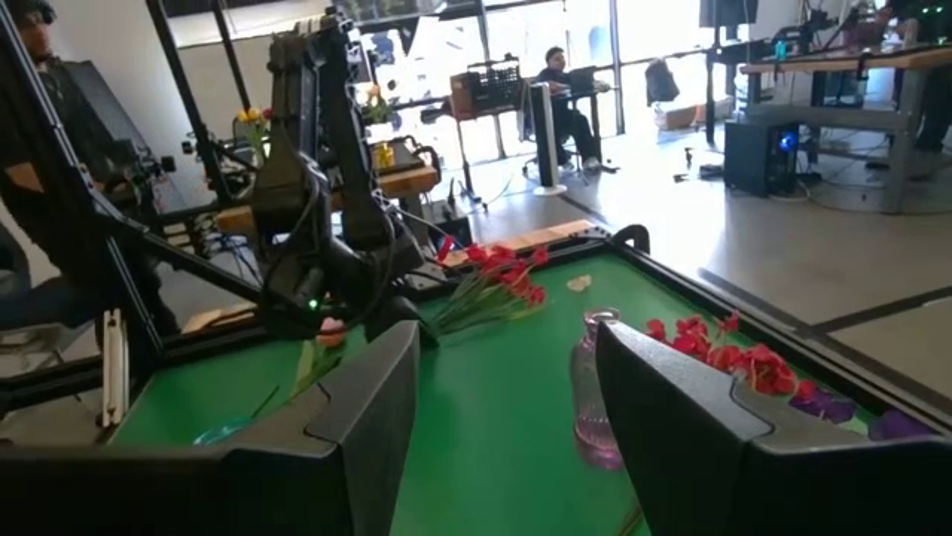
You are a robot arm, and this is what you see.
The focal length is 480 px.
1. Looking down the gripper's axis, how far ahead of the tips is the pink vase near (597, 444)?
8.2 inches
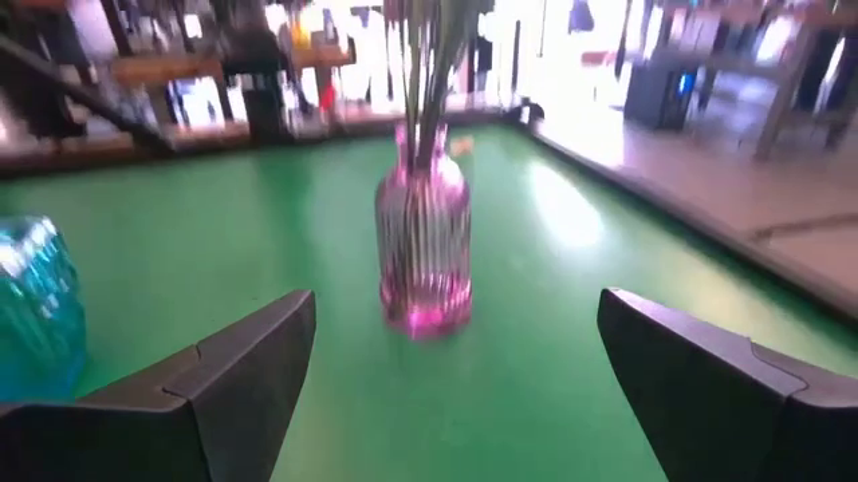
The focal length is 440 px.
2. Looking down the gripper's axis, how far ahead of the tips is the purple vase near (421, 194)?
6.2 inches
